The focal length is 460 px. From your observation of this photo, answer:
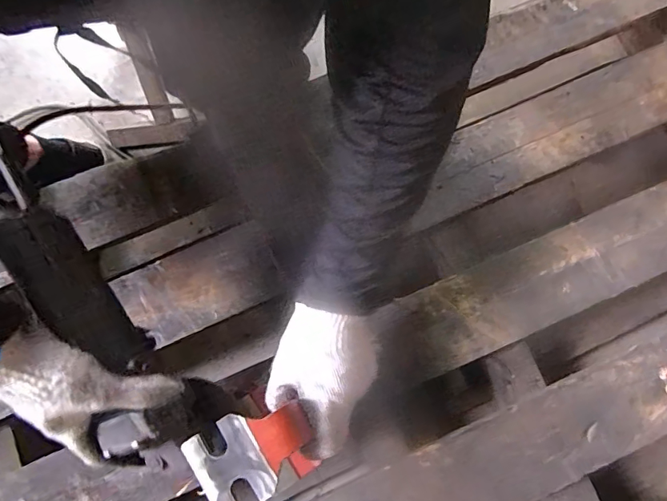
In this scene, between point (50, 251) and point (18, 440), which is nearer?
point (50, 251)

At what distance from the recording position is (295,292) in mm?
421

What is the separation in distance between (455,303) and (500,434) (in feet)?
0.510

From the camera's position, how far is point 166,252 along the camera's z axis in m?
0.578

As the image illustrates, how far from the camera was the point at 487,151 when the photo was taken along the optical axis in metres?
0.555

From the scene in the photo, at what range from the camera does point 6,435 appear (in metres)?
0.561

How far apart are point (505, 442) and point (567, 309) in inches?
6.56

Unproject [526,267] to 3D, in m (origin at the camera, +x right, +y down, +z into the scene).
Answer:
(0.232, 0.020, 0.523)

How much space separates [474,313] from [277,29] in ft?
1.185

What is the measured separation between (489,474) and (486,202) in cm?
31.3

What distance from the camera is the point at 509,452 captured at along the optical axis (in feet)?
1.557

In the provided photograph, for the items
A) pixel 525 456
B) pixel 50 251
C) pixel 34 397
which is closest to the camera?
pixel 34 397

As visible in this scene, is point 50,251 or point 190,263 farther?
point 190,263

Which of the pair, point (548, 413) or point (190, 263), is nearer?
point (548, 413)

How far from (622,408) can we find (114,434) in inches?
20.18

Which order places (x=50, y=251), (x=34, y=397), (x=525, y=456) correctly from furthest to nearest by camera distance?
1. (x=525, y=456)
2. (x=50, y=251)
3. (x=34, y=397)

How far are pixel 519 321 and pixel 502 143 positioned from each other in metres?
0.222

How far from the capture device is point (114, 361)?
0.411 metres

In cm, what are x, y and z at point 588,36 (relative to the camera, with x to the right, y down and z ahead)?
(34.6, -28.6, 59.9)

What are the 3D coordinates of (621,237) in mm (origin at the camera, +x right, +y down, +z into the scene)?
(349, -15, 518)

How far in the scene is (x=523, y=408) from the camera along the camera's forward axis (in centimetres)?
48.7

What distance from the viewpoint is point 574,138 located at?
55.5 centimetres

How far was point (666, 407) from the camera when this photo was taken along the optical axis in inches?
18.17
